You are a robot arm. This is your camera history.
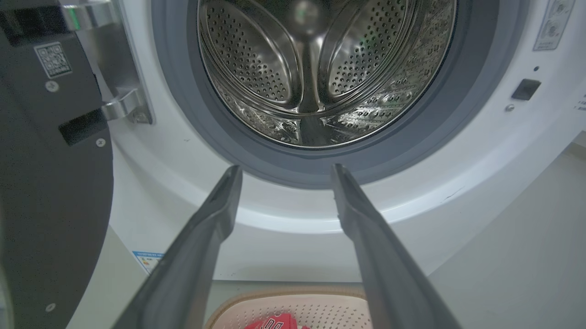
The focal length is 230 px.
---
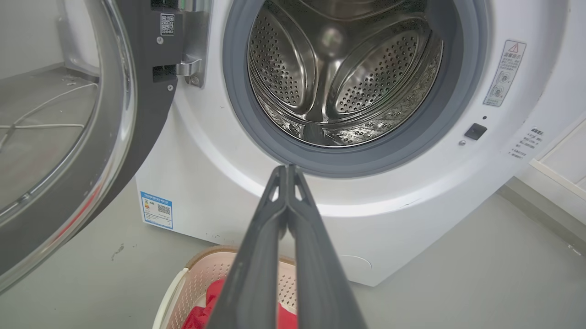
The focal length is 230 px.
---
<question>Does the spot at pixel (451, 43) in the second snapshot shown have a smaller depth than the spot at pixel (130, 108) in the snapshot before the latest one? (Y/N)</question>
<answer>N</answer>
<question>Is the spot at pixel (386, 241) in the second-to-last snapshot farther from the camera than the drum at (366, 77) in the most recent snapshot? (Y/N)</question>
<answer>N</answer>
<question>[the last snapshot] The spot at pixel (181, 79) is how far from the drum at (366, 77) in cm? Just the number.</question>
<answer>53.1</answer>
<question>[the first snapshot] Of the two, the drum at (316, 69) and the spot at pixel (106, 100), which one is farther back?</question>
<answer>drum at (316, 69)</answer>
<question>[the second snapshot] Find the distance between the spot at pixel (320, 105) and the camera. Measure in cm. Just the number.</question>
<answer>73.3</answer>
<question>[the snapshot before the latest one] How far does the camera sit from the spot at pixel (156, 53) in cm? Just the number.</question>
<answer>20.6</answer>
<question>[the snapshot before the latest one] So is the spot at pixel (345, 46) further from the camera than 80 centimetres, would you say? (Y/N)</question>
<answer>N</answer>
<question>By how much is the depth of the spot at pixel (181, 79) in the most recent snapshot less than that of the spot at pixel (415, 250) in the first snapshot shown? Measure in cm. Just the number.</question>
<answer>9.0</answer>
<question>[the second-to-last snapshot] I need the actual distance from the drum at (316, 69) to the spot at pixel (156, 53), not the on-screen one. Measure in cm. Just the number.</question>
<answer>45.1</answer>
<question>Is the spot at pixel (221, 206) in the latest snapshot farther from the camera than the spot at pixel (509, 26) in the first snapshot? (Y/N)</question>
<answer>Y</answer>
